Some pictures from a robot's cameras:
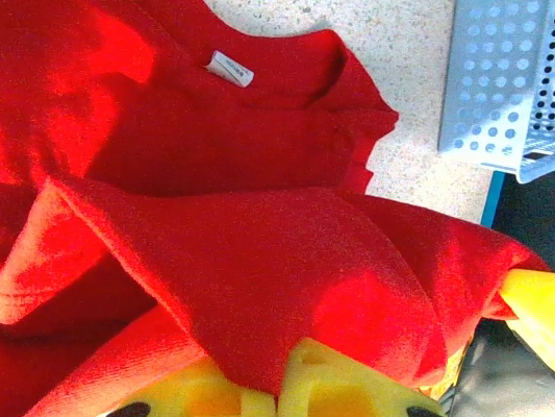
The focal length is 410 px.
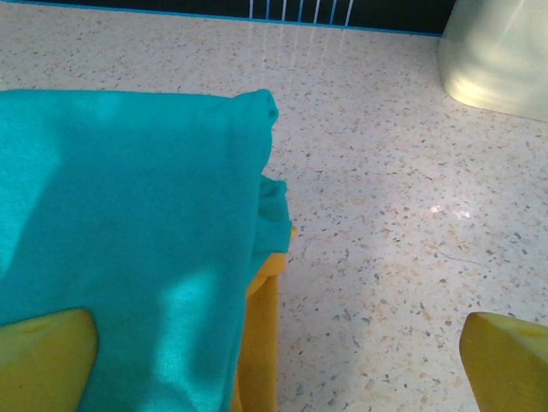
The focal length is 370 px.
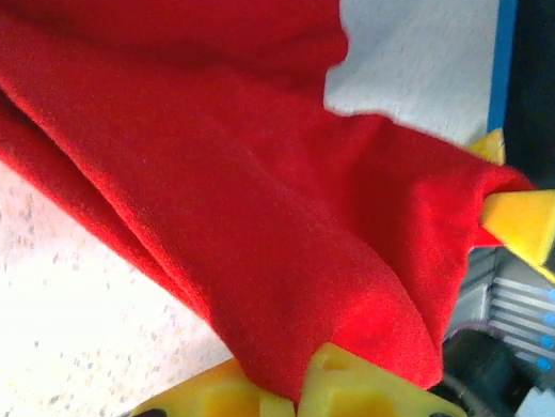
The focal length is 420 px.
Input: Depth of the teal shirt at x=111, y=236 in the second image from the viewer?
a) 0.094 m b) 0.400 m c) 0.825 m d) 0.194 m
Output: a
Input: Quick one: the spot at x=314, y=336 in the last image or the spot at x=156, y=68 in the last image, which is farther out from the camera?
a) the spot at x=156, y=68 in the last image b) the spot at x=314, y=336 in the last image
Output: a
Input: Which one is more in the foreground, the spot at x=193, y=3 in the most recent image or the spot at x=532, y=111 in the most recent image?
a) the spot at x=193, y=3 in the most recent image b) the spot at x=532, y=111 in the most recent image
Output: a
